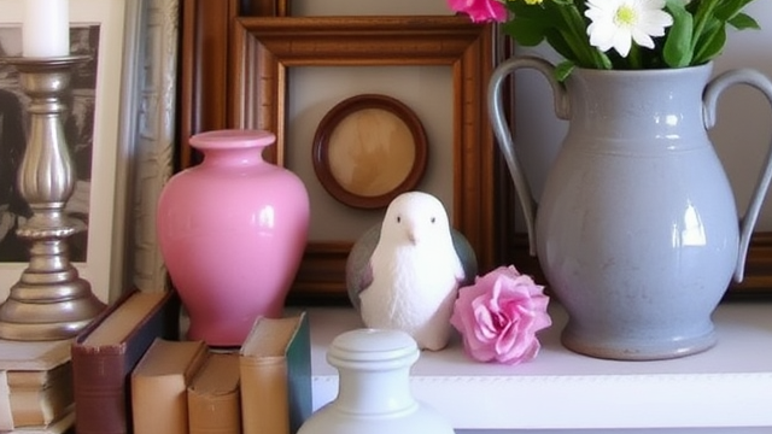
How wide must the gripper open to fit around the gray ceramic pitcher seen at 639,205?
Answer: 0.21 metres.
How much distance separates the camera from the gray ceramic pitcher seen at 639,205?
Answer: 1.43 metres.
